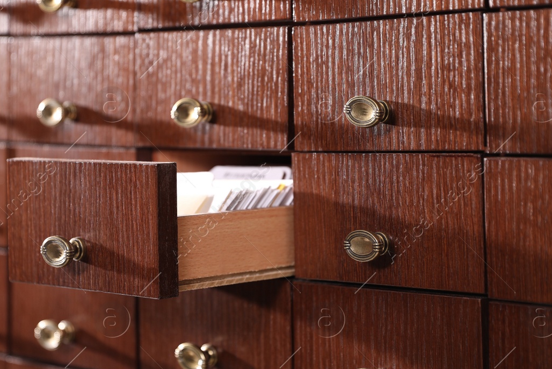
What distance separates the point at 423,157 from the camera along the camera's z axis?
3.68ft

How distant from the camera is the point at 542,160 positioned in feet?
3.46

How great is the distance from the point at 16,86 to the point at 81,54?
0.14 m

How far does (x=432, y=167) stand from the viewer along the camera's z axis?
1116 mm

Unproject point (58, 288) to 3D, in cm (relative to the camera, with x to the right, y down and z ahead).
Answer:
(-35, 17, 139)

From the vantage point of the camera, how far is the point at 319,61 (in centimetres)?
118

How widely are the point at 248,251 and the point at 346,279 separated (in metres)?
0.14

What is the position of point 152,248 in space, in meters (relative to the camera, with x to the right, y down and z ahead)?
(-0.14, 0.07, 1.01)

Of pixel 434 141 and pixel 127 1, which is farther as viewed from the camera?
pixel 127 1

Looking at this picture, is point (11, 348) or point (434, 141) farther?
point (11, 348)

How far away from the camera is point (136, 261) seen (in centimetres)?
102

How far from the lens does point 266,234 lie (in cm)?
117

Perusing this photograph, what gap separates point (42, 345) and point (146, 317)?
0.63 ft

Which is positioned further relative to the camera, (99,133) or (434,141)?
(99,133)

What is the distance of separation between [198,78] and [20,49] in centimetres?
34

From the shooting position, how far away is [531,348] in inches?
42.2

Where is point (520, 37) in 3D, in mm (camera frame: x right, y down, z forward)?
(287, -172, 1063)

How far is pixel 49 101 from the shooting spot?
1.35 meters

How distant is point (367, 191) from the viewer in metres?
1.16

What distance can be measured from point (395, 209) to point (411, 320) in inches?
5.6

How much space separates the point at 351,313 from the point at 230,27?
429 mm
